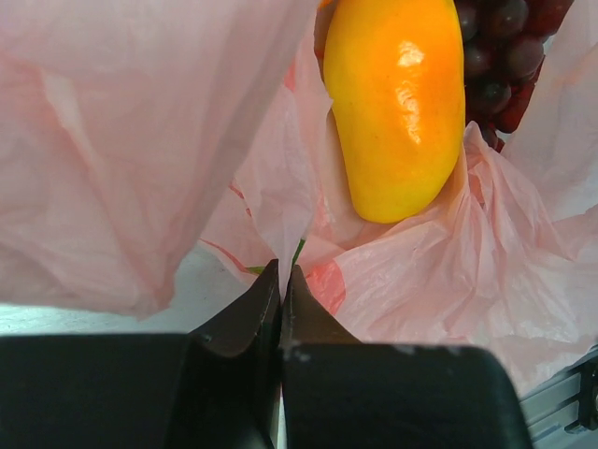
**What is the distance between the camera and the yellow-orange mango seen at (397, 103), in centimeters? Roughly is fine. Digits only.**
16

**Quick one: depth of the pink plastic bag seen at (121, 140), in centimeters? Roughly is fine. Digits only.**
16

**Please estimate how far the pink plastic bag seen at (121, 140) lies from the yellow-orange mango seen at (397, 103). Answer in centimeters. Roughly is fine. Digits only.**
12

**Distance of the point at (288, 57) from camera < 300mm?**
Yes

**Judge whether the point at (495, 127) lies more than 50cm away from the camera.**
No

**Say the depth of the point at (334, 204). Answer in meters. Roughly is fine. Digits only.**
0.19

